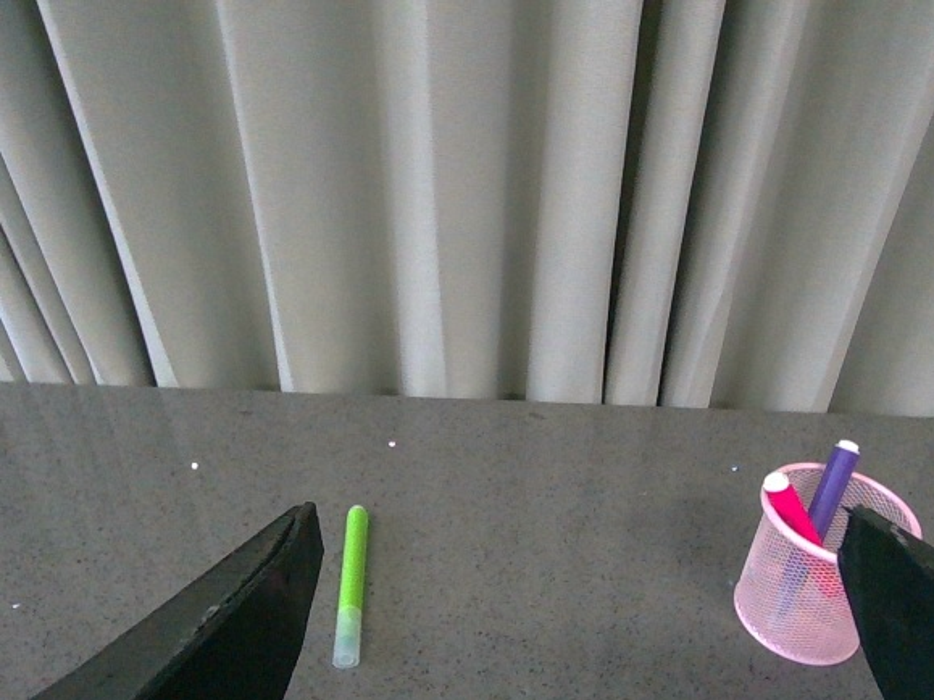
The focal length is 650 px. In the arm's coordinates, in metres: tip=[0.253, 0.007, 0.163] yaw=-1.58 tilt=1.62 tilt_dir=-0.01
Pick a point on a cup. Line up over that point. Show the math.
Cup: pixel (799, 589)
Going straight down, the gripper lands: below the picture
Offset right in the picture ≈ 0.166 m
Offset up in the picture ≈ 0.206 m
Picture right, in the arm's axes = (cos(yaw), sin(yaw)) = (cos(-1.58), sin(-1.58)) = (-0.009, -1.000)
Picture up, in the arm's axes = (-sin(yaw), cos(yaw)) = (1.000, -0.009)
Move = offset right × picture right + offset up × picture up = 0.166 × (-0.009, -1.000) + 0.206 × (1.000, -0.009) = (0.205, -0.168) m
Goal = tip + move = (0.253, 0.007) + (0.205, -0.168) = (0.458, -0.161) m
Distance to move = √(0.205² + (-0.168)²) = 0.265 m
Lined up already (within 0.02 m)? 0.265 ≥ 0.02, so no
